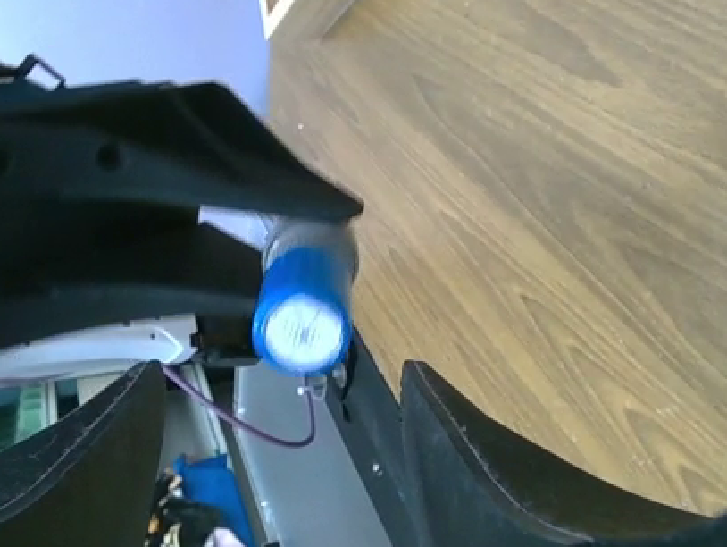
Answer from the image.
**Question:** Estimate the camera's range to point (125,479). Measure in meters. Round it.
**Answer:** Approximately 0.11 m.

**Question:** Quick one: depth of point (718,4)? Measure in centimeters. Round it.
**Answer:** It's about 27 cm away.

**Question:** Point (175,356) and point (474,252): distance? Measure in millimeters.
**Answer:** Around 330 mm.

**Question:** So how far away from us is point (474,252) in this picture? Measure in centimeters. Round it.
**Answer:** About 44 cm.

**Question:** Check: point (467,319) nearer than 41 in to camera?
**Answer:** Yes

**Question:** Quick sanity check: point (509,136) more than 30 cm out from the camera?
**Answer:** Yes

